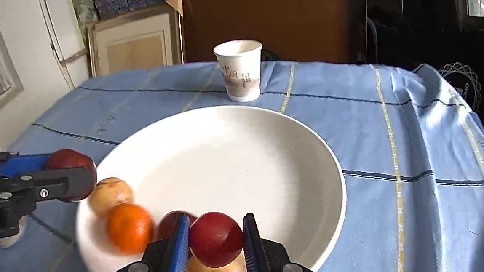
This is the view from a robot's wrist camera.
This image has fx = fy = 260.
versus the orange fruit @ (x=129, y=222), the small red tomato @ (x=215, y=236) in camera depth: closer
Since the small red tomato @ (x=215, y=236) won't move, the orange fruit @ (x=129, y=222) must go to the right in the image to meet it.
